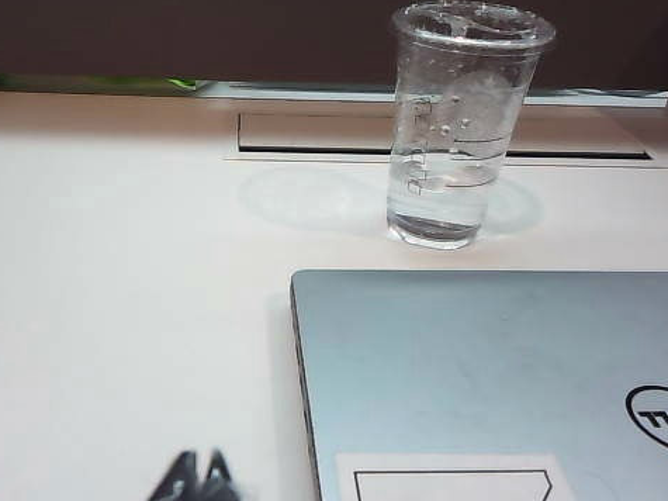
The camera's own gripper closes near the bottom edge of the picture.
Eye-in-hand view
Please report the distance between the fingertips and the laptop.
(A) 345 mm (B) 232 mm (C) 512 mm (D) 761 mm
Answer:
(B)
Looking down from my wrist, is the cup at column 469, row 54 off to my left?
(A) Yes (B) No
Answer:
(B)
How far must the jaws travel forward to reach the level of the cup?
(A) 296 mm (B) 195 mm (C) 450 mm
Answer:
(A)
